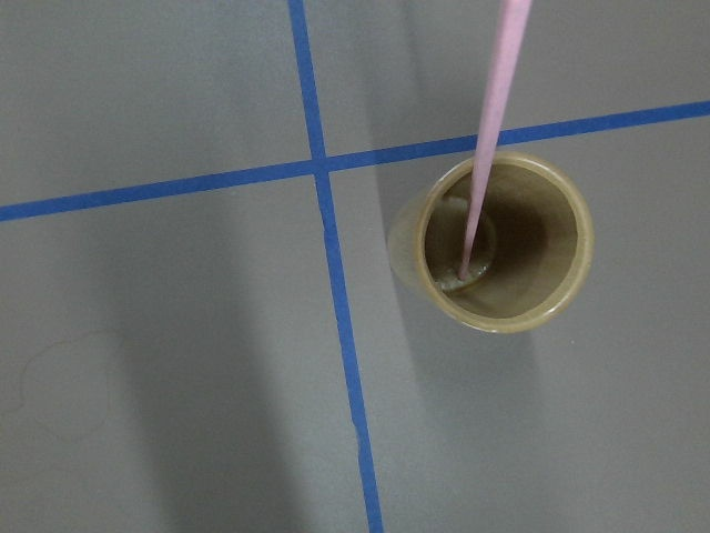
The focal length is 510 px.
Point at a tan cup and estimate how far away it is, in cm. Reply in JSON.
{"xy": [530, 260], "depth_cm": 28.7}
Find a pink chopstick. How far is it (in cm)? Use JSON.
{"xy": [506, 71], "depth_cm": 16.8}
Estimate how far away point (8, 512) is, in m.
0.358
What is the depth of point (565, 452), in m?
0.368
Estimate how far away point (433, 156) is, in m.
0.354
